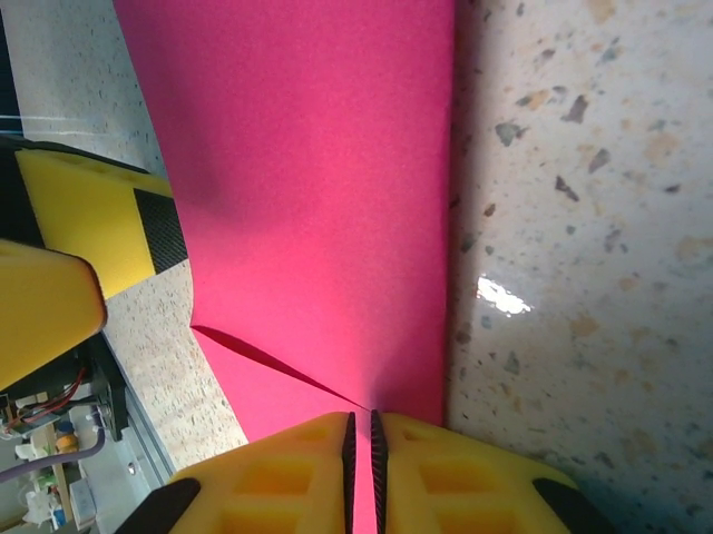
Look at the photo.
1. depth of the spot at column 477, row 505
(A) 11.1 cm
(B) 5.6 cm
B
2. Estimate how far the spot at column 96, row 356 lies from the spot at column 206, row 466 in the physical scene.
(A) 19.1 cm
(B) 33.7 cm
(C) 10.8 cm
B
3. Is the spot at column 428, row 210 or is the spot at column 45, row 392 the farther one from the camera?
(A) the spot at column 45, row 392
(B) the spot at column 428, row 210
A
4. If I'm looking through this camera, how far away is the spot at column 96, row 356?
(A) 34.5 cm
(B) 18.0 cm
A
